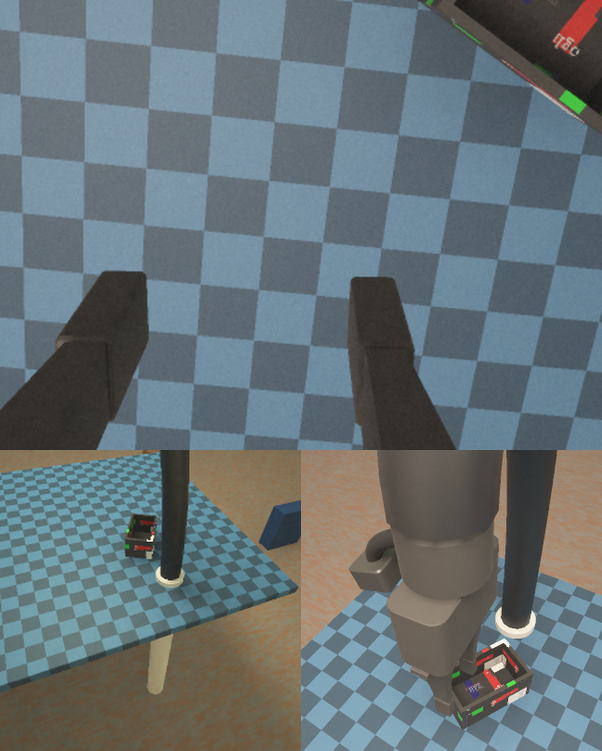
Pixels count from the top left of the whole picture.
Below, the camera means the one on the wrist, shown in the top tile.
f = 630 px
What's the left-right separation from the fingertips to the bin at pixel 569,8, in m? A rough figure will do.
0.20 meters to the right to line up with the bin at pixel 569,8.
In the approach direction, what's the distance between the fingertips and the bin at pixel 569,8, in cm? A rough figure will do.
Roughly 34 centimeters ahead of the tips.
